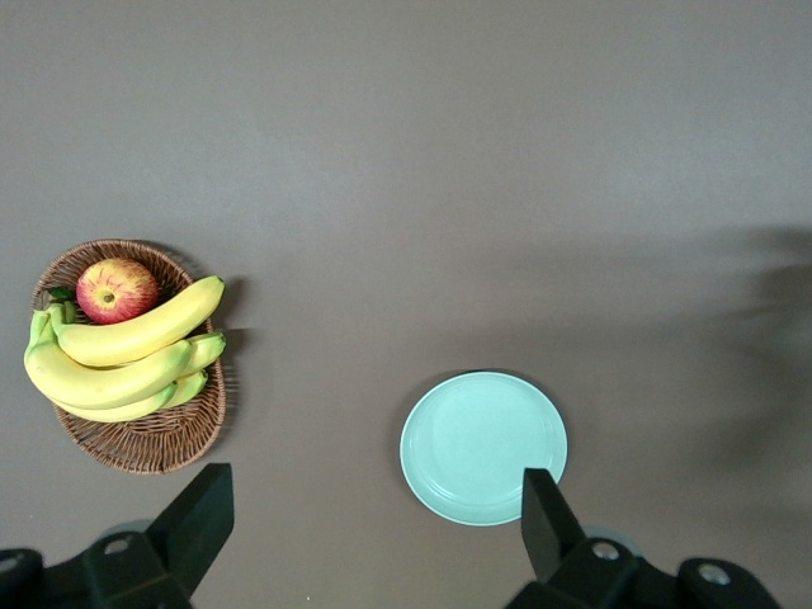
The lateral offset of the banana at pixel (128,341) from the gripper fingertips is 0.277 meters to the left.
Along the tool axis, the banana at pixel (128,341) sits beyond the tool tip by 0.335 meters.
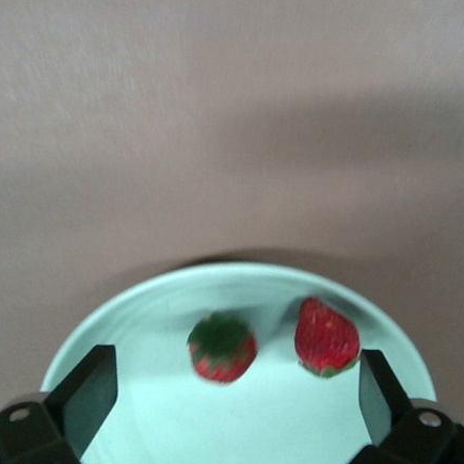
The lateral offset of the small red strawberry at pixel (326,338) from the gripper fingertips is 0.039 meters to the right.
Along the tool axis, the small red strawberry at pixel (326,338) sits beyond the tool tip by 0.028 meters.
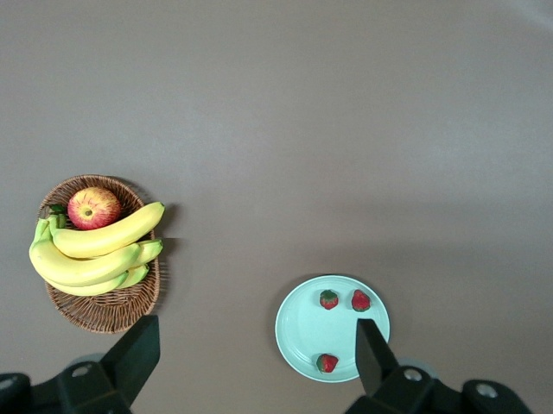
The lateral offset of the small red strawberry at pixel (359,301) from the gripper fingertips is 0.149 meters to the right.
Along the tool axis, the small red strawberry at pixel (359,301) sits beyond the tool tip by 0.402 meters.
